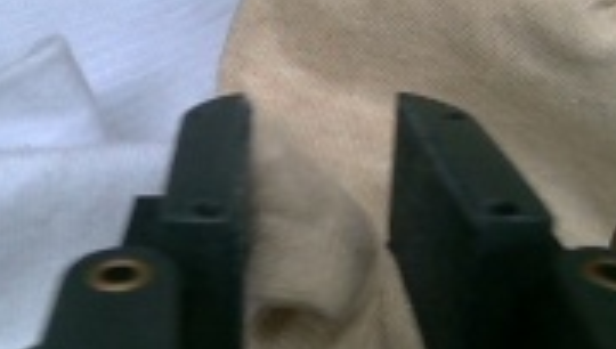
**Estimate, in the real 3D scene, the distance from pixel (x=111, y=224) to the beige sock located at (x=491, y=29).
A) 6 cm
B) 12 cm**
A

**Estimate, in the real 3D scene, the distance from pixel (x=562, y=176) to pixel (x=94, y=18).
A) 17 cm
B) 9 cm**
B

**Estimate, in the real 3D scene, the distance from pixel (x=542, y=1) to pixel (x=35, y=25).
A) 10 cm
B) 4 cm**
A

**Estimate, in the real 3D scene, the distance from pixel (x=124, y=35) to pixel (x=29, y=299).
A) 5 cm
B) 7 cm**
B

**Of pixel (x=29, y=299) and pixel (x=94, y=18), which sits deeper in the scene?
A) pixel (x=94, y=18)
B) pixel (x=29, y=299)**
A

